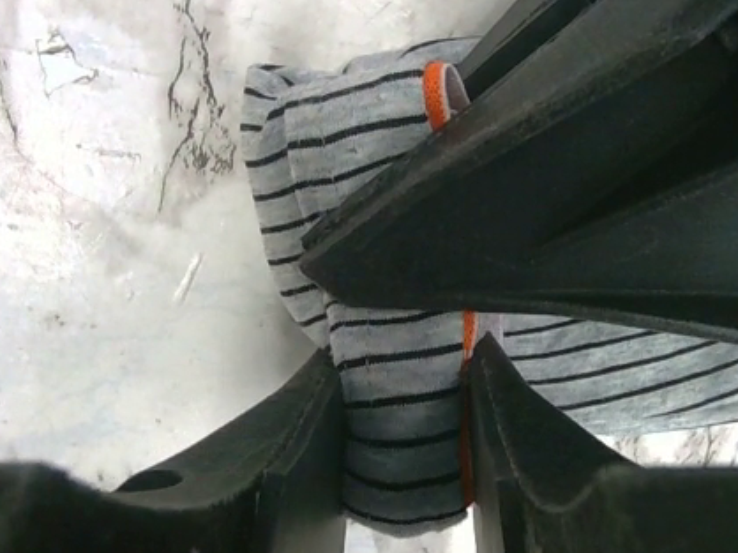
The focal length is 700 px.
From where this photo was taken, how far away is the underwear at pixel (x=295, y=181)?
0.115 m
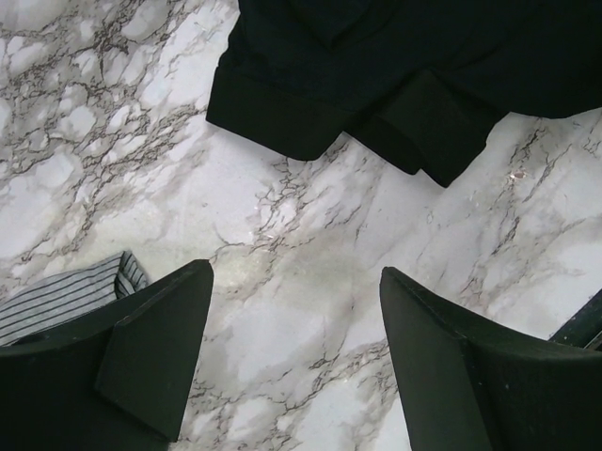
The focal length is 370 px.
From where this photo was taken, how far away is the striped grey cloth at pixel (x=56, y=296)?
0.272 m
